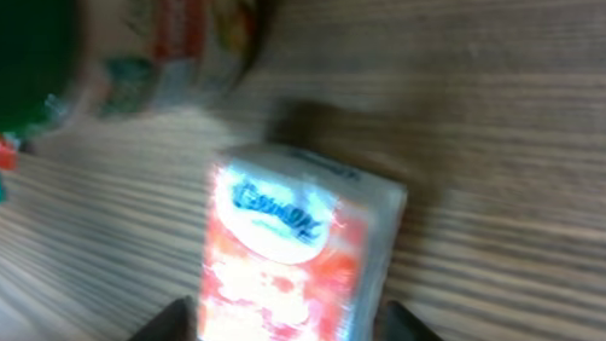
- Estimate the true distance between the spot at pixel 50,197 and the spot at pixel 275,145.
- 17.5 centimeters
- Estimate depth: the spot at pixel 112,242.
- 20.2 centimeters
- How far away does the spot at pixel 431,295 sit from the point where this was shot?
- 11.8 centimeters
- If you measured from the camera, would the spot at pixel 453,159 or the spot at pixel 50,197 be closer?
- the spot at pixel 453,159
